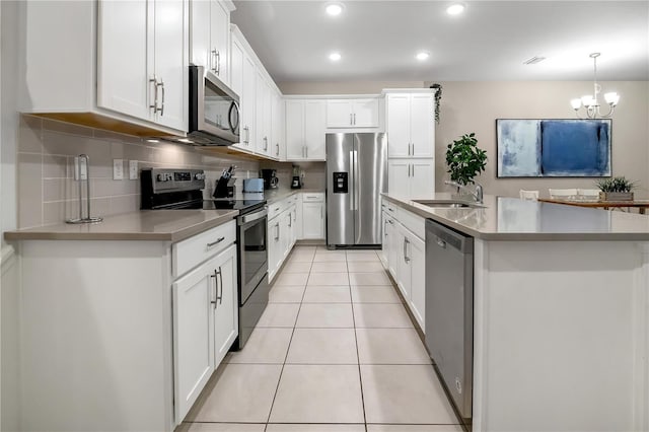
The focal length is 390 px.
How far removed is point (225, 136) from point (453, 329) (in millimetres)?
1968

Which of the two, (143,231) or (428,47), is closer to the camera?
(143,231)

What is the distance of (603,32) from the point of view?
178 inches

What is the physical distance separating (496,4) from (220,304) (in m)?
3.84

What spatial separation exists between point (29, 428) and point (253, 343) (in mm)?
1226

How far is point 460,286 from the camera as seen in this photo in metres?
1.53

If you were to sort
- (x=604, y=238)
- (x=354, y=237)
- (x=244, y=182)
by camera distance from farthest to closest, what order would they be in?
(x=354, y=237) → (x=244, y=182) → (x=604, y=238)

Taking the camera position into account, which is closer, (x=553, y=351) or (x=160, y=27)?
(x=553, y=351)

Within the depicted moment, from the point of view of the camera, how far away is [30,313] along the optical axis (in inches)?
54.7

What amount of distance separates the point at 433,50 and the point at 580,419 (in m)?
4.67

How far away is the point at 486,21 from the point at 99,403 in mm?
4711

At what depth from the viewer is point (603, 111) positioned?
6.62 meters

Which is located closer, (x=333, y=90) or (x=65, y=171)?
(x=65, y=171)

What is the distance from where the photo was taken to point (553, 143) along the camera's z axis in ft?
21.5

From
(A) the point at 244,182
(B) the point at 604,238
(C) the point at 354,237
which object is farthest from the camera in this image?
(C) the point at 354,237

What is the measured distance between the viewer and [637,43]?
4.82 meters

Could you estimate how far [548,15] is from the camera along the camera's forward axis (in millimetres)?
4078

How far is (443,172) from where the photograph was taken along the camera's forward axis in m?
6.56

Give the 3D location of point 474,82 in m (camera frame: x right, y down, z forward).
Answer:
(2.54, -2.27, 6.58)

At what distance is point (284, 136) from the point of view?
20.0 feet

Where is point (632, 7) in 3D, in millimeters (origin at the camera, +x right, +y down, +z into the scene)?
(3090, -2092, 3883)

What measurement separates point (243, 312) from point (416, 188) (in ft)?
14.0

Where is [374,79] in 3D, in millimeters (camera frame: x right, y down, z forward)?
(823, -2237, 6344)
